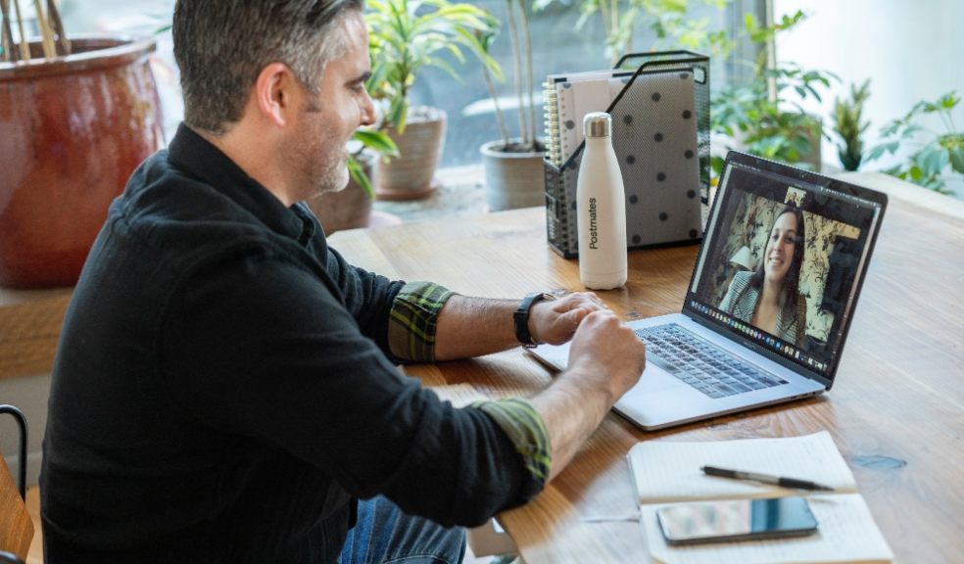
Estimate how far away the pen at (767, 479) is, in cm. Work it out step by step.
Opposite edges: (701, 469), (834, 489)
Physical span across the view: about 12.9 cm
Span in pixels = sqrt((834 - 701)^2 + (489 - 469)^2) = 134 px
Focal length: about 1120 px
Depth = focal length * physical span / span in pixels = 1120 * 12.9 / 134 = 107.8 cm
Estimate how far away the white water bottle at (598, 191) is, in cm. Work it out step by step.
Opposite edges: (597, 112), (604, 290)
Physical span across the view: about 26.6 cm
Span in pixels = sqrt((604 - 597)^2 + (290 - 112)^2) = 178 px
Depth = focal length * physical span / span in pixels = 1120 * 26.6 / 178 = 167.4 cm
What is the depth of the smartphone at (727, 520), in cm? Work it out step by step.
Opposite edges: (659, 525), (814, 515)
Physical span across the view: about 14.0 cm
Span in pixels = sqrt((814 - 659)^2 + (525 - 515)^2) = 155 px
Depth = focal length * physical span / span in pixels = 1120 * 14.0 / 155 = 101.2 cm
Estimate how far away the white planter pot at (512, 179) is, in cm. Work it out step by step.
Opposite edges: (512, 141), (512, 209)
Physical span across the view: about 20.4 cm
Span in pixels = 209 - 141 = 68 px
Depth = focal length * physical span / span in pixels = 1120 * 20.4 / 68 = 336.0 cm
